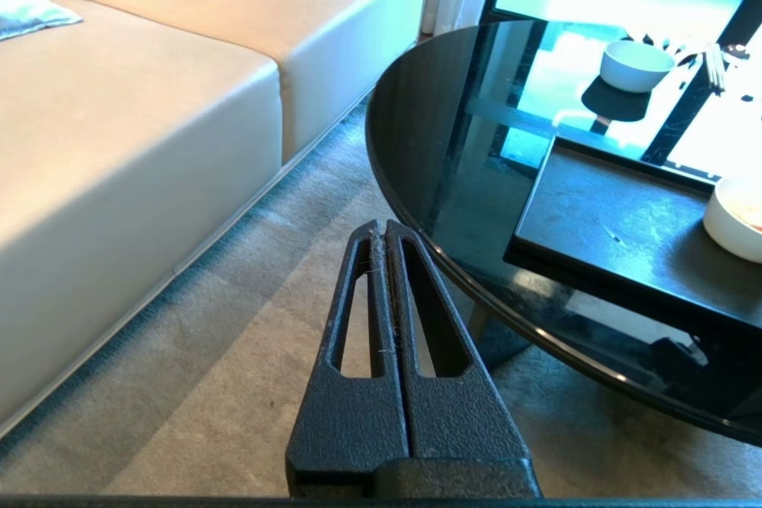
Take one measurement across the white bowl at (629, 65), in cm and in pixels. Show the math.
Actual size ≈ 10.5 cm
Opposite edges: (603, 57), (664, 76)
Apparent size = √((664 − 603)² + (76 − 57)²) = 64 px
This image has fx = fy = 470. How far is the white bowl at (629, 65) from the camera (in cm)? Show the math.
Distance from the camera = focal length × actual size ÷ apparent size = 470 × 10.5 ÷ 64 = 77.1 cm
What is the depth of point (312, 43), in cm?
100.8
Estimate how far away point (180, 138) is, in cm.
73.9
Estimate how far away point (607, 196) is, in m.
0.599
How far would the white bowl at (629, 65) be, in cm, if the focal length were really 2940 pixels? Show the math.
Distance from the camera = focal length × actual size ÷ apparent size = 2940 × 10.5 ÷ 64 = 482.3 cm
